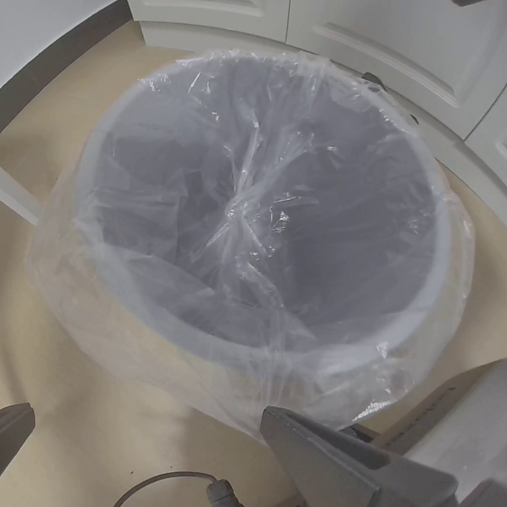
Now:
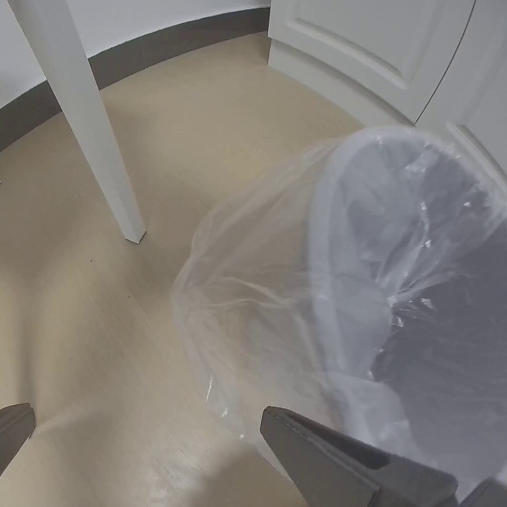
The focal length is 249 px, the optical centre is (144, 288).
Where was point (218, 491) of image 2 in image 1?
[195, 428]
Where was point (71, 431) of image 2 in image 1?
[59, 414]
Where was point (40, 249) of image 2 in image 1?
out of view
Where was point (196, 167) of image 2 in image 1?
hidden
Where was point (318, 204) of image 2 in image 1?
[88, 160]
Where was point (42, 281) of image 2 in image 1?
[4, 301]
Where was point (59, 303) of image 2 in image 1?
[20, 313]
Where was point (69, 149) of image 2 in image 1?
out of view
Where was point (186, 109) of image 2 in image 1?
[81, 114]
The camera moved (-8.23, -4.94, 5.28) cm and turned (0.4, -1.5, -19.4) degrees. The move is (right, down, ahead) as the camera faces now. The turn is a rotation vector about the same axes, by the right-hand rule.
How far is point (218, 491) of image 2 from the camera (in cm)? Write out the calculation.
Match in image 1: (195, 428)
Lens distortion: too large to triangulate
Estimated depth ~ 25.1 cm
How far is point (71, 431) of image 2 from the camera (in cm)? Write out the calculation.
Match in image 1: (59, 414)
Lens distortion: too large to triangulate
Estimated depth ~ 30.5 cm
